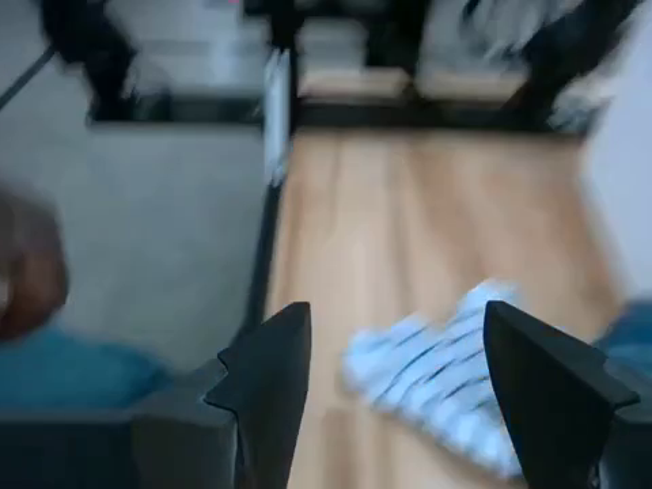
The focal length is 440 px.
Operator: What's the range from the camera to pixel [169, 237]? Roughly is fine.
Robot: 1.7 metres.
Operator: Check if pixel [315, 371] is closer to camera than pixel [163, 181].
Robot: Yes.
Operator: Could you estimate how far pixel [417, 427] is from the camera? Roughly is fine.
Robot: 0.3 metres.
